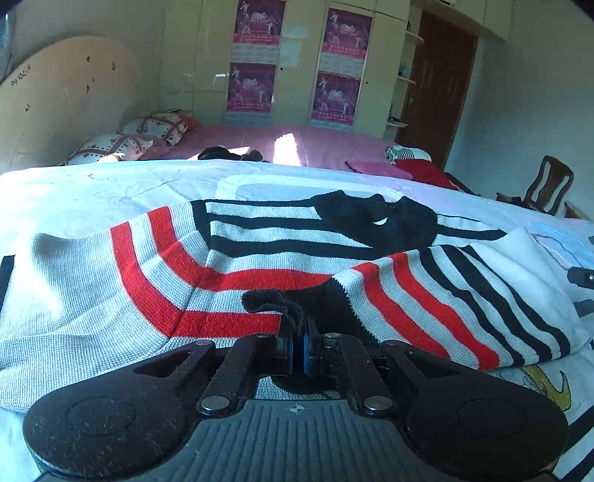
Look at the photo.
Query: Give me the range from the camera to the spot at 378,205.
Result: 299 millimeters from the camera.
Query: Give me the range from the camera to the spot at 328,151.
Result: 1295 millimeters from the camera.
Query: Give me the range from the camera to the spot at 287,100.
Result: 2126 millimeters from the camera.
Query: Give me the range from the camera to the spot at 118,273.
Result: 176 millimeters from the camera.
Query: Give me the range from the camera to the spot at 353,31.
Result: 1736 millimeters from the camera.
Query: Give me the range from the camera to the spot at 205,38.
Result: 1665 millimeters from the camera.
